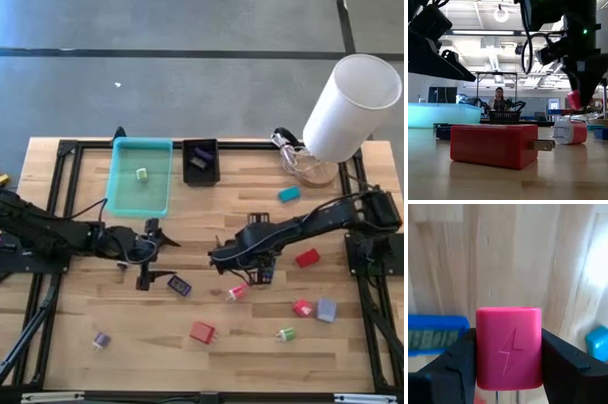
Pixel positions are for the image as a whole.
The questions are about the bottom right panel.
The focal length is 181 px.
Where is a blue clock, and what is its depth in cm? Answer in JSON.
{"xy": [427, 336], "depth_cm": 14.6}
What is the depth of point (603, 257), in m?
0.201
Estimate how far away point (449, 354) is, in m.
0.071
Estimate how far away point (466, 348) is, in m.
0.077
